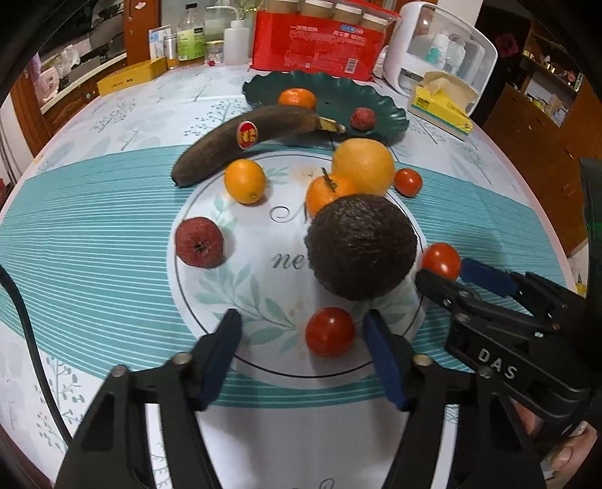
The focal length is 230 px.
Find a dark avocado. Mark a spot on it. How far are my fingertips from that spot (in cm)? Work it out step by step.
Where the fingertips would meet: pixel (299, 315), depth ≈ 13.1 cm
Dark avocado: pixel (360, 242), depth ≈ 10.6 cm
Ahead = object depth − fingertip depth = 10.6 − 13.1 = -2.5 cm
Right of the fingertips ≈ 2.9 cm
Down from the fingertips ≈ -4.1 cm
Straight-line distance = √(ahead² + right² + down²) = √((-2.5)² + 2.9² + (-4.1)²) = 5.6 cm
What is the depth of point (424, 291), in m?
0.14
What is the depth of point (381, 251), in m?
0.11
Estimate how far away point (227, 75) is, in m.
0.35
